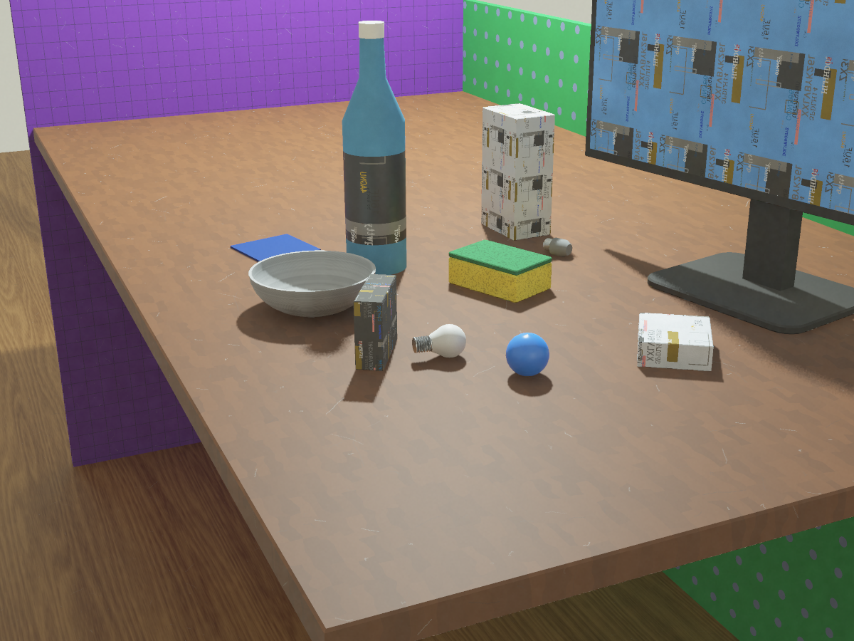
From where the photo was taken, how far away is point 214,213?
5.446 feet

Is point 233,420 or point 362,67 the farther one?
point 362,67

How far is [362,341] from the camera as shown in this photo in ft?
3.672

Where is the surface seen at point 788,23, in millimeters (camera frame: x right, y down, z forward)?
(387, -318, 1210)

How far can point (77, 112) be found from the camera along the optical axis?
2.257 meters

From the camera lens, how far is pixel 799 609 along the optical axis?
69.56 inches

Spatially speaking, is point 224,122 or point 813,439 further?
point 224,122

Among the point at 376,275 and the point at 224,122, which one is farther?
the point at 224,122

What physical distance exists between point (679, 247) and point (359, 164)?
450mm

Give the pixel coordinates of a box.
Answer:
[517, 170]

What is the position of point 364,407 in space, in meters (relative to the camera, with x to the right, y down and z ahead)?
(-0.058, 0.081, 1.052)

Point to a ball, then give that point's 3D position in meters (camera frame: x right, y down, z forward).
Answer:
(527, 354), at (0.097, 0.033, 1.090)

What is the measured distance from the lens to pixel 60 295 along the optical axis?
7.760 feet

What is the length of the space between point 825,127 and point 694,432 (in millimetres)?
410

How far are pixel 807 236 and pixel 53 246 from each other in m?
1.511

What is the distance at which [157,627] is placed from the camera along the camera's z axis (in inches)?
77.47

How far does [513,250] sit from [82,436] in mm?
1462

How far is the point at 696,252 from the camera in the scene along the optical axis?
4.844ft

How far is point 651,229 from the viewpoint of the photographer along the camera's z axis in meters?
1.572
